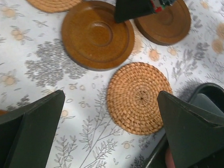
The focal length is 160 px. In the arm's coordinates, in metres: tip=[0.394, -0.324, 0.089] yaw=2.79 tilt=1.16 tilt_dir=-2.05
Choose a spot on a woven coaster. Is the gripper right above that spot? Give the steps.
Woven coaster: pixel (140, 97)
Where the gripper would land: (96, 100)
Gap right in the picture ≈ 0.063 m
Gap up in the picture ≈ 0.005 m
Picture right, in the arm's axes = (cos(yaw), sin(yaw)) = (cos(2.79), sin(2.79)) = (-0.939, 0.344)
Picture up, in the arm's axes = (-sin(yaw), cos(yaw)) = (-0.344, -0.939)
Move = gap right × picture right + gap up × picture up = 0.063 × (-0.939, 0.344) + 0.005 × (-0.344, -0.939) = (-0.061, 0.017) m
Goal = tip + move = (0.394, -0.324) + (-0.061, 0.017) = (0.333, -0.307) m
Distance to move = √((-0.061)² + 0.017²) = 0.063 m
Lined up (within 0.02 m)? 0.063 ≥ 0.02, so no
